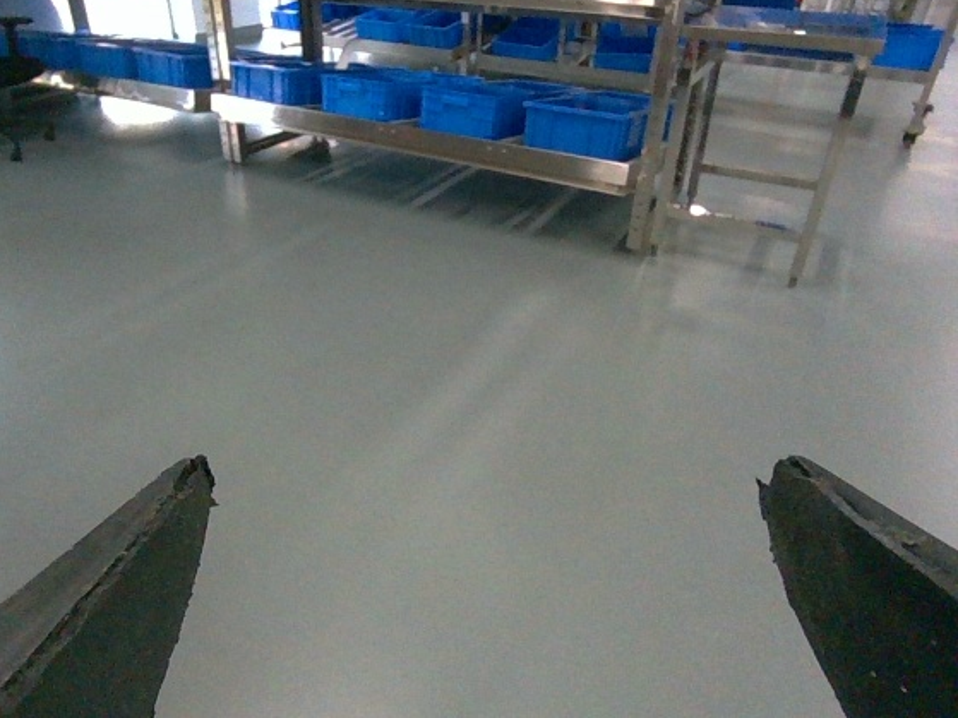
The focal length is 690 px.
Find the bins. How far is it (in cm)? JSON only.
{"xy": [590, 122], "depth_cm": 222.0}
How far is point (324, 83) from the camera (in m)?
2.661
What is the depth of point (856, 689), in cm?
8.2
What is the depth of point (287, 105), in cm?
280.1
